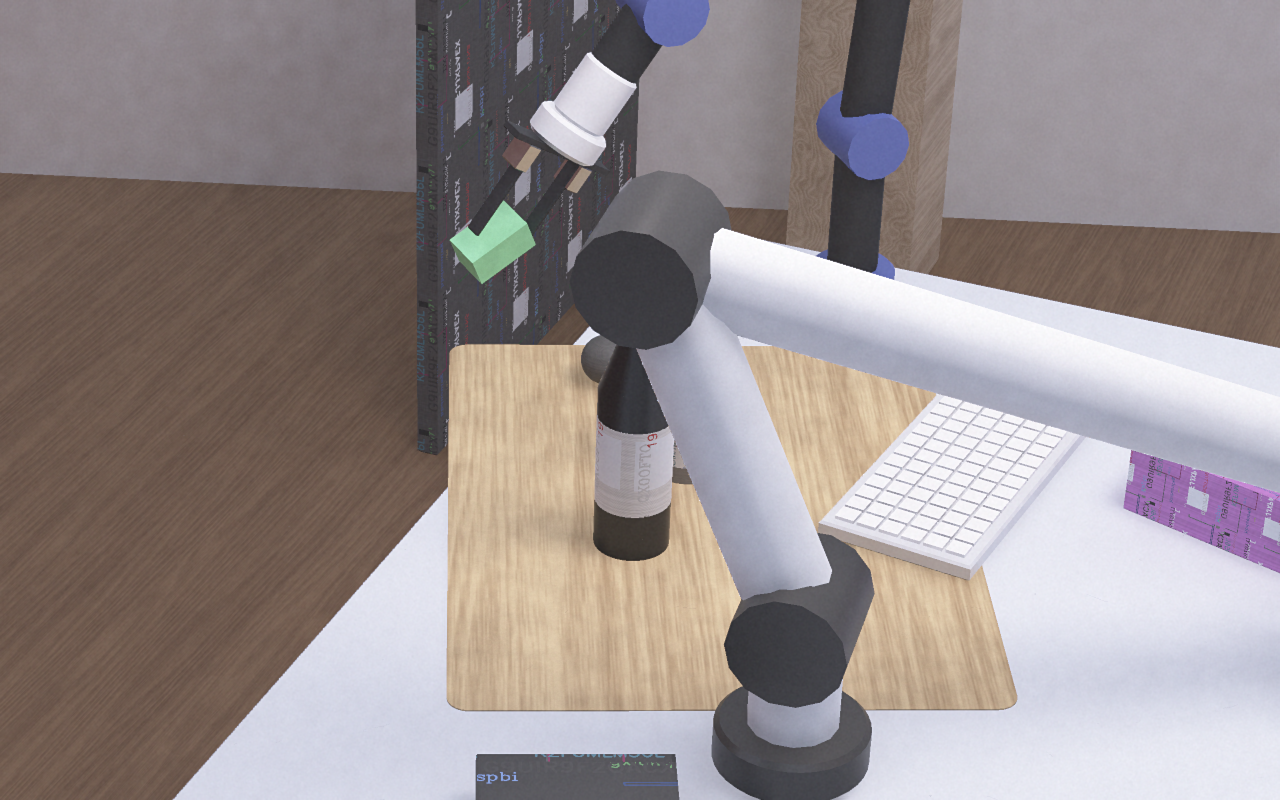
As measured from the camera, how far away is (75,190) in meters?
4.970

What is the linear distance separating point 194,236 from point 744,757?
2924 millimetres

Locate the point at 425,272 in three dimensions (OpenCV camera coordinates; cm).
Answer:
(-29.5, -17.6, 413.4)

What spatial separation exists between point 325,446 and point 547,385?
5.776 ft

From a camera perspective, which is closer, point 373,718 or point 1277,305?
point 373,718

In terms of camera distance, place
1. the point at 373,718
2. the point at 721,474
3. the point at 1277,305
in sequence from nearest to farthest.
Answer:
the point at 721,474, the point at 373,718, the point at 1277,305

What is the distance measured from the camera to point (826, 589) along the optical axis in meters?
2.031

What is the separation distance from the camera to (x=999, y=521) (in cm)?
238.1

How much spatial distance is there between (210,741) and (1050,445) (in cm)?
152.8

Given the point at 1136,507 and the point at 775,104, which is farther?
the point at 775,104

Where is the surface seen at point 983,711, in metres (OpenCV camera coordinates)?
(0.250, 0.227, 2.185)

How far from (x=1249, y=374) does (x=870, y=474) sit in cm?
40.8

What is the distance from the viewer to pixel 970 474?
243.6cm

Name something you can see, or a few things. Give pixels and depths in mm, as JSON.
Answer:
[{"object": "block", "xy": [493, 244], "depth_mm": 2530}, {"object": "keyboard", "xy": [950, 486], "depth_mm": 2419}]

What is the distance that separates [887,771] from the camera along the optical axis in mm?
2119

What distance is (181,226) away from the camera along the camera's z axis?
15.980 ft

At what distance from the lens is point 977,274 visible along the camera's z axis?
481.9cm

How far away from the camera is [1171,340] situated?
2.682m
